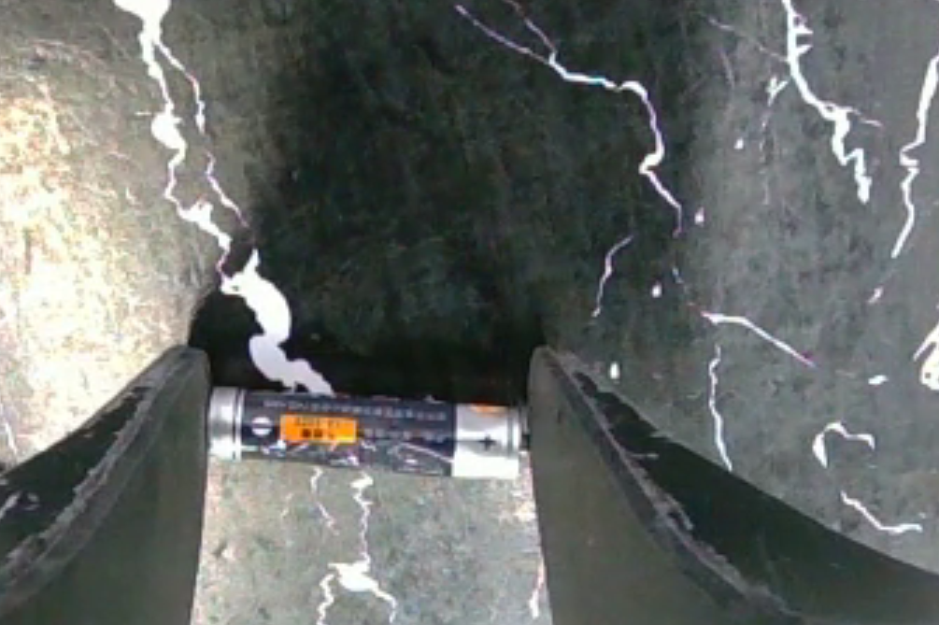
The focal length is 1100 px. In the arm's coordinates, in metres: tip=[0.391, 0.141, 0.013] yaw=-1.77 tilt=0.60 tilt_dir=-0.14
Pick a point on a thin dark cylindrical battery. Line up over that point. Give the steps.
Thin dark cylindrical battery: pixel (365, 430)
Where the gripper would land: (373, 381)
Error right in the image ≈ -0.001 m
Error up in the image ≈ -0.005 m
Image right, in the arm's axes = (cos(yaw), sin(yaw)) = (cos(-1.77), sin(-1.77)) = (-0.198, -0.980)
Image up, in the arm's axes = (-sin(yaw), cos(yaw)) = (0.980, -0.198)
Move = error right * image right + error up * image up = -0.001 * (-0.198, -0.980) + (-0.005) * (0.980, -0.198) = (-0.005, 0.002) m
Goal = tip + move = (0.391, 0.141) + (-0.005, 0.002) = (0.386, 0.143) m
Distance to move = sqrt((-0.005)^2 + 0.002^2) = 0.005 m
Lined up before moving (within 0.02 m)? 0.005 < 0.02, so yes
